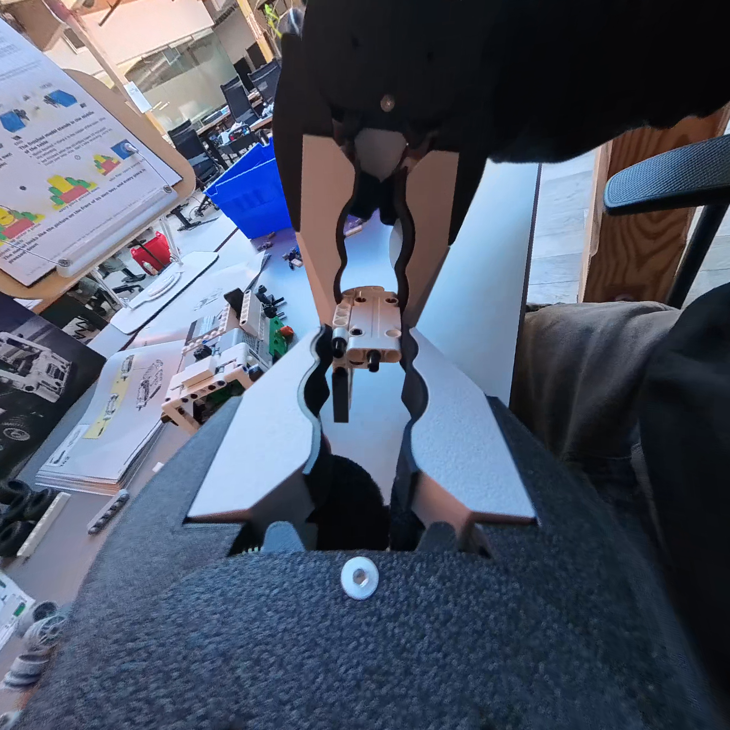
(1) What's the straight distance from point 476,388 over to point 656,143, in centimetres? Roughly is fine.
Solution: 83
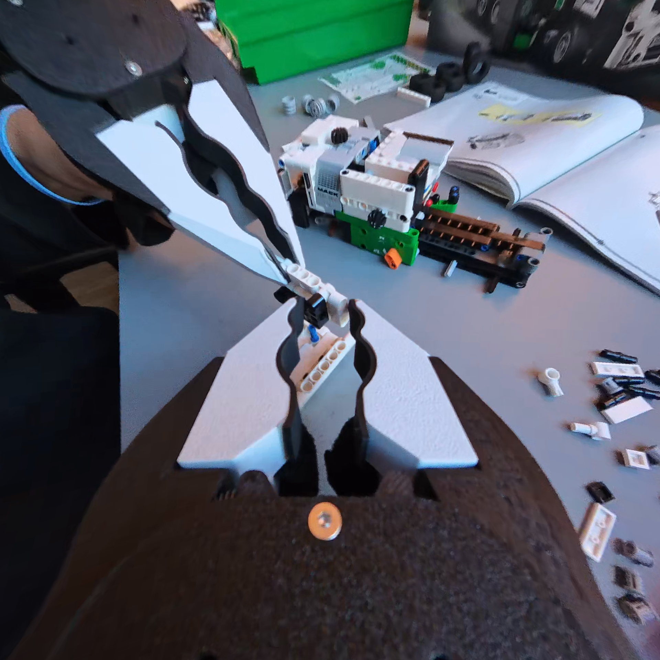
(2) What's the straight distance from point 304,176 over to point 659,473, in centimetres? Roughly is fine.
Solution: 28
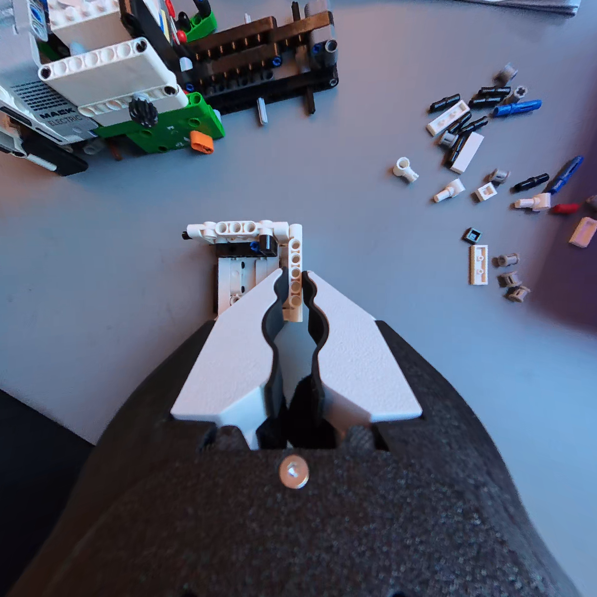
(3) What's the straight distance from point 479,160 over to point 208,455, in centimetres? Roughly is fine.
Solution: 20
